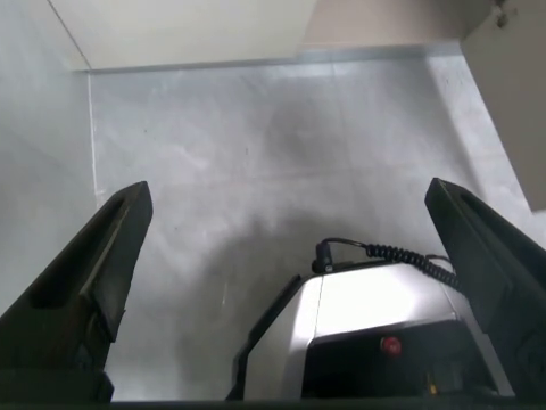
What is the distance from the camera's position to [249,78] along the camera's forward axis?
860 millimetres

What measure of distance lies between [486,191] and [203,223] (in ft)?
2.23

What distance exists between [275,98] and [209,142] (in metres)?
0.19

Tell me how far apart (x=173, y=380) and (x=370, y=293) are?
0.45 metres

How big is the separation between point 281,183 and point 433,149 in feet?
1.28

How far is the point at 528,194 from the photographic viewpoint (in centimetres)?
76.6

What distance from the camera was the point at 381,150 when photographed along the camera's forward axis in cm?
88.9

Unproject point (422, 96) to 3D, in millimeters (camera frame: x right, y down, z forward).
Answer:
(369, -269, 927)

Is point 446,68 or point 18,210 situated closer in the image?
point 18,210

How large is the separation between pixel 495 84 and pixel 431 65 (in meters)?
0.20

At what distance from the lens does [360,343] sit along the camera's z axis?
549 mm

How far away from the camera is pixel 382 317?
559 mm

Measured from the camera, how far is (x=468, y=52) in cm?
82.4

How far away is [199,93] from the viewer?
83.4 centimetres

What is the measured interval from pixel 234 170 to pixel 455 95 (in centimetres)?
59.0

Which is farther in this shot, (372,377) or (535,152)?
(535,152)

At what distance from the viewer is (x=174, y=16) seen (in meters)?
0.59

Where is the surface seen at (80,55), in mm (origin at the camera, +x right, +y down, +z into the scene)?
(-345, -267, 653)

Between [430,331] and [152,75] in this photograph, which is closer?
[430,331]

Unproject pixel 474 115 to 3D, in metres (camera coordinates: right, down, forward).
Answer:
(0.506, -0.225, 0.941)

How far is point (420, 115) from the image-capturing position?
919 mm
